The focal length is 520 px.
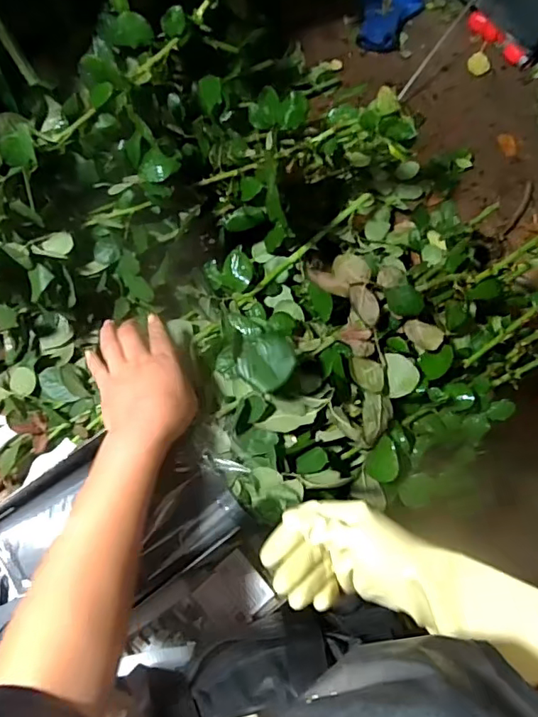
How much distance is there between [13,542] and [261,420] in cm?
26.6

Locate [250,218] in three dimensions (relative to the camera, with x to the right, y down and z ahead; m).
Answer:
(-0.023, -0.172, 0.647)

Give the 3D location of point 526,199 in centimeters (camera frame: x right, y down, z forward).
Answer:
(39.0, -24.1, 81.9)

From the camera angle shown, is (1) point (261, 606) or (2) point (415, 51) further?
(2) point (415, 51)

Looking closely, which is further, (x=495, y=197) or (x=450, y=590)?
(x=495, y=197)

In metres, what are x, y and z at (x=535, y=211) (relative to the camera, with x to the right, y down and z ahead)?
(0.402, -0.222, 0.815)

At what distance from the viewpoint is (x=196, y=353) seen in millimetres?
574

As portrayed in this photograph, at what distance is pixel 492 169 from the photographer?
83.9cm

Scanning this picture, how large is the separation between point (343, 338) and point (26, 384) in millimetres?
377

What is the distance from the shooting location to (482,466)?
1481mm

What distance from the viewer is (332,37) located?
897mm

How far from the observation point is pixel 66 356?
0.653 meters

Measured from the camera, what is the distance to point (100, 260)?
618mm

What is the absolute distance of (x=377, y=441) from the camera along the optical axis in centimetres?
55.7

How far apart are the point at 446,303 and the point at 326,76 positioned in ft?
1.505

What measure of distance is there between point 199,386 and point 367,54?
686mm

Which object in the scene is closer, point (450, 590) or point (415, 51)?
point (450, 590)

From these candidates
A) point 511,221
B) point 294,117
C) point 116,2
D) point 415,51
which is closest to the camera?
point 116,2

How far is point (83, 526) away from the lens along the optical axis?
1.229ft

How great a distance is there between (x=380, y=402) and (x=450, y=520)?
42.98 inches

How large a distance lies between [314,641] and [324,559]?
0.069m

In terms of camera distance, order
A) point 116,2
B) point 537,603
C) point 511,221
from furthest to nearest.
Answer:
point 511,221 → point 116,2 → point 537,603

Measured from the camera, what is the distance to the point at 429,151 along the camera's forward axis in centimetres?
83.7
